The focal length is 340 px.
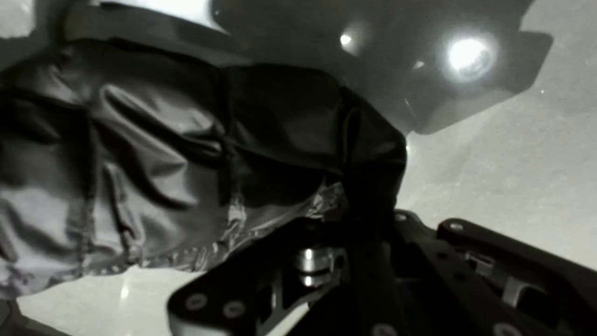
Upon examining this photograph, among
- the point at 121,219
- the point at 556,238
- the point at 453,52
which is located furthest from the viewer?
the point at 556,238

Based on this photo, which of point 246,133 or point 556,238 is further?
point 556,238

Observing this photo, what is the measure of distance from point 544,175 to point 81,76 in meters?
0.271

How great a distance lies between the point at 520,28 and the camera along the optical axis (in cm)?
15.3

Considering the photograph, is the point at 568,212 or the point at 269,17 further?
the point at 568,212

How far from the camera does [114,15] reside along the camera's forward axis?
0.455 feet

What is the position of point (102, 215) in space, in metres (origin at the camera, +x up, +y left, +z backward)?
(-0.017, 0.071, -0.124)

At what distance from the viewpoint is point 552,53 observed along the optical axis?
164mm

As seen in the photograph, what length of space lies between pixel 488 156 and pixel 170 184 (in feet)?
0.611

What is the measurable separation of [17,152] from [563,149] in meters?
0.279

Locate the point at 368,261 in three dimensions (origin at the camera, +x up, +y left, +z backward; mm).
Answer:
(-26, -19, -95)

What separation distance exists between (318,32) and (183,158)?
0.077 m

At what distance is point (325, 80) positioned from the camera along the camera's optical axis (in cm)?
15.4

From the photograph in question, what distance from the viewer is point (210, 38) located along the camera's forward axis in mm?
146

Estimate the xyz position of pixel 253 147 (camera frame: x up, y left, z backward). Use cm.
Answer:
(0.8, 1.7, -13.1)

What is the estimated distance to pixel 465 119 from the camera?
0.618 feet

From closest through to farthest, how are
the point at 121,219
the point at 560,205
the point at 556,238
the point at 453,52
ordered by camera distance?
the point at 121,219 → the point at 453,52 → the point at 560,205 → the point at 556,238

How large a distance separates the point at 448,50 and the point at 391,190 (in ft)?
0.237

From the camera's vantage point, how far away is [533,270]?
9.9 cm

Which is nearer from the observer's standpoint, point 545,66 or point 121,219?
point 121,219

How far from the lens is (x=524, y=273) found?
0.101m

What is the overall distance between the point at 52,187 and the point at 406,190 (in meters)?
0.193

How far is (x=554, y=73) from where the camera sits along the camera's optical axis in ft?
0.565
